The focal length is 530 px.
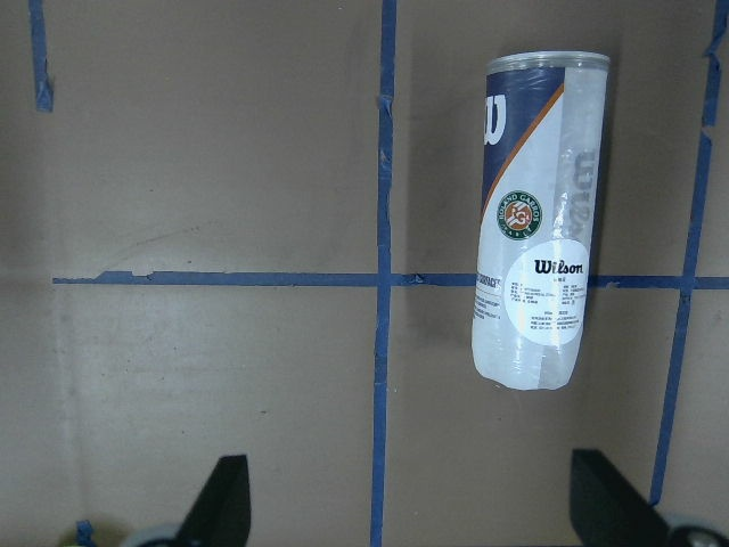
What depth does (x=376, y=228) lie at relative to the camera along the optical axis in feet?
1.303

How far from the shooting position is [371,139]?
1.261 ft

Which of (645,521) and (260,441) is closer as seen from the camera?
(645,521)

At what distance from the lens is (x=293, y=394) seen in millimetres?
422

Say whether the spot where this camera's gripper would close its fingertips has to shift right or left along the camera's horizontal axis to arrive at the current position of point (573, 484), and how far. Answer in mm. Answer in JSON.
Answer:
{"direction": "right", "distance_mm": 44}

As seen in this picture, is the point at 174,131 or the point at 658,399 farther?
the point at 658,399

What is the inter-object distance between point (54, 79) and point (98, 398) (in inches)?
9.49

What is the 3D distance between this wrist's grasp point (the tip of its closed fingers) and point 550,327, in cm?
21.1

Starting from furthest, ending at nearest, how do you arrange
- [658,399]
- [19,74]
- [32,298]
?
[658,399] → [32,298] → [19,74]

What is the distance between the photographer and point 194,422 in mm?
424

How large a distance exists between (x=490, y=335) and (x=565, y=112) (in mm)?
150

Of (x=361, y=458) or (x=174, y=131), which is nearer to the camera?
(x=174, y=131)

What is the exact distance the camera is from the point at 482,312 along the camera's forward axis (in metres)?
0.362

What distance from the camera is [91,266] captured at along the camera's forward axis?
39.6 cm

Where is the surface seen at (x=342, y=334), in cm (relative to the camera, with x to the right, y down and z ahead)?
(-2.3, 5.1, 41.3)

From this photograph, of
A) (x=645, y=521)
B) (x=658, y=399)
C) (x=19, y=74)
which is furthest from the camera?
(x=658, y=399)

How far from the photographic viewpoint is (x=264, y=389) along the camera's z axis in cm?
42.0

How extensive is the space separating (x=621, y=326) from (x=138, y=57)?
0.414 metres

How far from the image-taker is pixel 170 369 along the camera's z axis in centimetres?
41.4

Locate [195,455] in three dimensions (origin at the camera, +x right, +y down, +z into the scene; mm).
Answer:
(-144, 151, 429)

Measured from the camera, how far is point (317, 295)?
406 millimetres

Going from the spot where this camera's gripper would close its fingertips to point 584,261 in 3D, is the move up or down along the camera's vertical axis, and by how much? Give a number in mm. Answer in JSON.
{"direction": "up", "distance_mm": 65}

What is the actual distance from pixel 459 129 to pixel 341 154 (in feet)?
0.291

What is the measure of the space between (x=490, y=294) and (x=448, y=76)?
0.159 m

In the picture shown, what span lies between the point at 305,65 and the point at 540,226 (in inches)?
7.75

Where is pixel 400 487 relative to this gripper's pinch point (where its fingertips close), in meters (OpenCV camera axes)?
(0.013, 0.122, 0.282)

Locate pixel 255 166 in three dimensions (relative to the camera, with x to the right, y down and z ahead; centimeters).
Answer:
(-8.5, -7.5, 38.5)
